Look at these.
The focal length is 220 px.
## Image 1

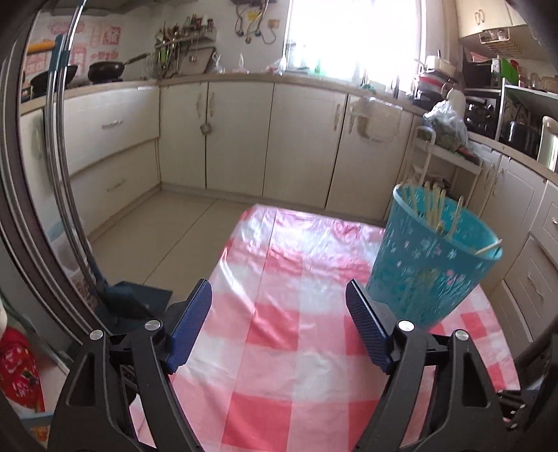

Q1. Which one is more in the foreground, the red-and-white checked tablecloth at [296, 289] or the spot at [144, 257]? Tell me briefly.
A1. The red-and-white checked tablecloth at [296, 289] is closer.

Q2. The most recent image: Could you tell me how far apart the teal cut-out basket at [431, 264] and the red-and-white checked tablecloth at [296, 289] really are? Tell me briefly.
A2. That's roughly 17.5 centimetres.

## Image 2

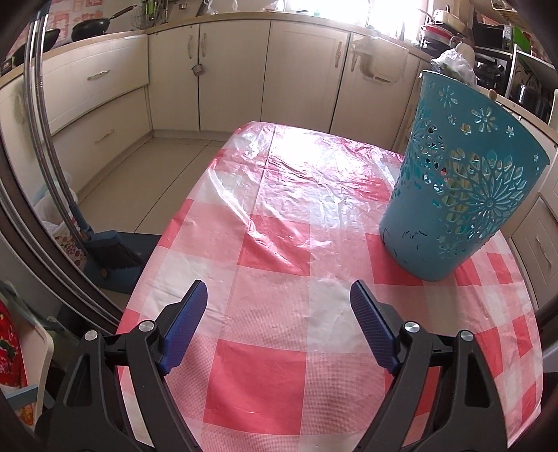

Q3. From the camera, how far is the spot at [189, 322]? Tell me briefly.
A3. Its depth is about 8.7 centimetres.

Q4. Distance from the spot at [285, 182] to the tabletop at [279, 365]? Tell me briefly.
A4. Straight line: 17.9 centimetres.

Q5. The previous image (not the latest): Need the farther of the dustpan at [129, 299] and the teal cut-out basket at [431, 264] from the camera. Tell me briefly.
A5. My answer is the dustpan.

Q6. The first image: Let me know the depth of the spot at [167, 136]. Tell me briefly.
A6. Somewhere near 112.8 centimetres.

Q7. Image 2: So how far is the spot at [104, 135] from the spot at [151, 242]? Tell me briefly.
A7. 68.9 centimetres

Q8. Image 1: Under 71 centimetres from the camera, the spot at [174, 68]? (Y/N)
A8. N

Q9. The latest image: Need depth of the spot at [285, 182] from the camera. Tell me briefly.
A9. Maybe 23.1 centimetres.

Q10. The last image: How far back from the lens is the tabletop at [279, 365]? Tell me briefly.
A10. Estimated at 10.8 centimetres.

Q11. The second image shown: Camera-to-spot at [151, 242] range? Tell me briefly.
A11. 64.5 centimetres.

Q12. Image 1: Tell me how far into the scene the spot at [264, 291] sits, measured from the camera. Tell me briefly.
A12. Approximately 25.9 centimetres.

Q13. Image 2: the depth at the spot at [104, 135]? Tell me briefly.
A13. Around 75.0 centimetres.

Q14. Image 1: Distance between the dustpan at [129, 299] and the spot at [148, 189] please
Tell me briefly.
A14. Around 102.9 centimetres.

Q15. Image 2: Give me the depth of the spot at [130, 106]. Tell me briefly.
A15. It's 85.8 centimetres away.

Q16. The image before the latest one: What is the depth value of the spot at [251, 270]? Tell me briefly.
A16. Depth: 28.7 centimetres.

